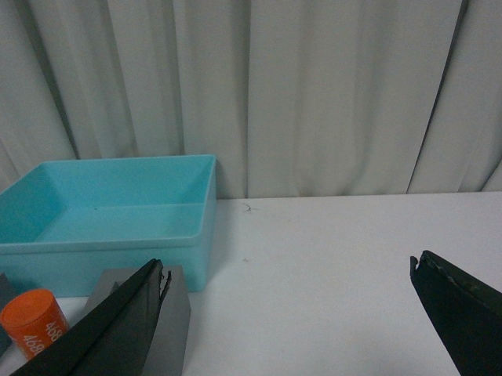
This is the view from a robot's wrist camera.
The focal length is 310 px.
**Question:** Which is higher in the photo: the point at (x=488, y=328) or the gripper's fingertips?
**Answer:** the gripper's fingertips

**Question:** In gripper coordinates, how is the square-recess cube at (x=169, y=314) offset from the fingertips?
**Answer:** 8.8 centimetres left, then 18.4 centimetres down, then 12.5 centimetres forward

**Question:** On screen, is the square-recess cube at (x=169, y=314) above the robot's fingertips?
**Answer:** no

